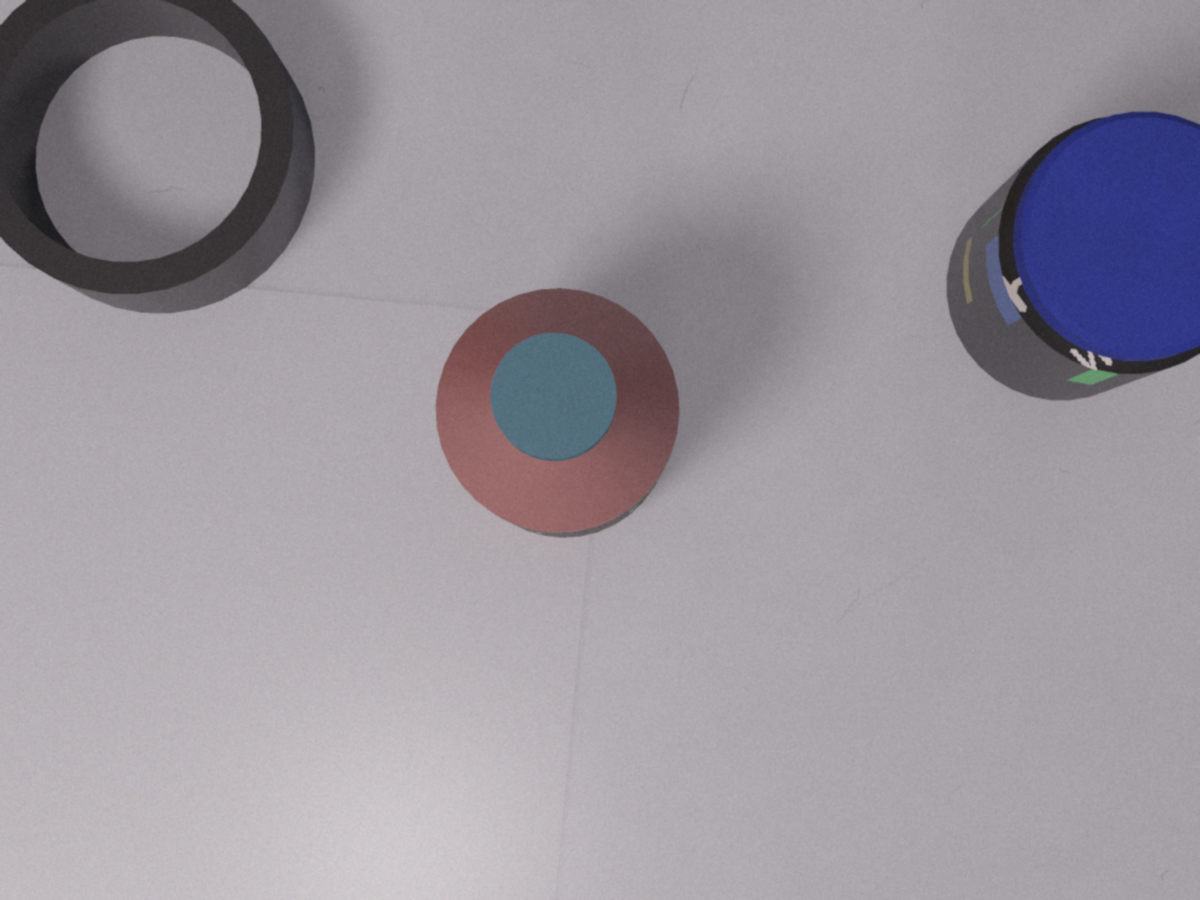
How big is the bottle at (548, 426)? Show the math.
Physical size ≈ 6.2 cm
Opposite edges: (503, 518), (611, 301)
Apparent size = sqrt((611 - 503)^2 + (518 - 301)^2) = 242 px
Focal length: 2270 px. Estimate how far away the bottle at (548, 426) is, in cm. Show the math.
Distance = focal length * physical size / apparent size = 2270 * 6.2 / 242 = 58.2 cm
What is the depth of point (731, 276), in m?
0.69
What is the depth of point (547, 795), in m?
0.68
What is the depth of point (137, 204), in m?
0.69
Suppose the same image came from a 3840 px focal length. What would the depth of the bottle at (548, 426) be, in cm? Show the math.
Distance = focal length * physical size / apparent size = 3840 * 6.2 / 242 = 98.4 cm
